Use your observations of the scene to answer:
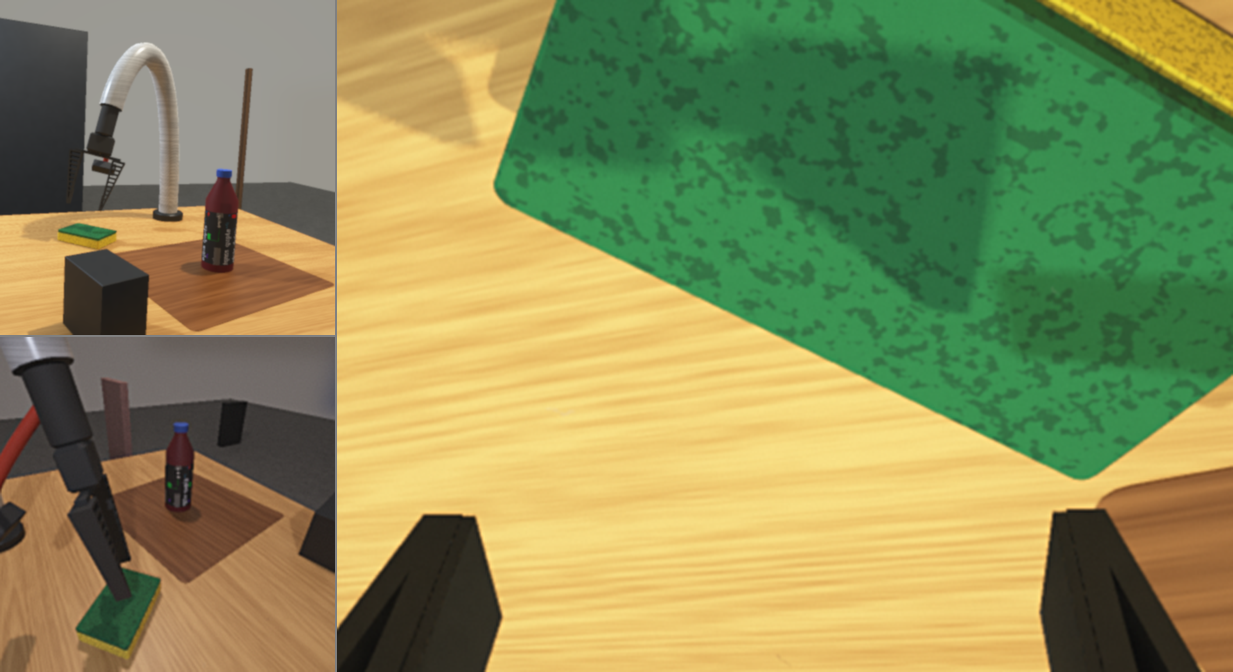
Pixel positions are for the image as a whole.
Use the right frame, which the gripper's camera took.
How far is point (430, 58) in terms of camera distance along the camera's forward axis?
0.196 m

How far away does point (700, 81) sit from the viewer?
0.503ft

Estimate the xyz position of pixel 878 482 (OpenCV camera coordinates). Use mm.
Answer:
(21, 34, 258)

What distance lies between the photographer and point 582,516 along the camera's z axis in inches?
11.82

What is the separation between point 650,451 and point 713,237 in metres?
0.106

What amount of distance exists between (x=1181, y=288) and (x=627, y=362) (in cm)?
12.6

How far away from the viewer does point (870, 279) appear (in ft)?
0.569

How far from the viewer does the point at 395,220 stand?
229 mm

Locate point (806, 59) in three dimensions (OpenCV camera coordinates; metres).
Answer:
(0.003, -0.036, 0.147)

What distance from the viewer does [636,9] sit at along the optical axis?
147 millimetres

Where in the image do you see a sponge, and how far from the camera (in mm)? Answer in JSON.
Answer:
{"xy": [936, 146], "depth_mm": 152}

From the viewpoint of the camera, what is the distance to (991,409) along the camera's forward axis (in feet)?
0.622

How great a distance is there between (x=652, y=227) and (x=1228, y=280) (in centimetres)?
8.6

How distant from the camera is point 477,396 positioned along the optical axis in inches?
10.60
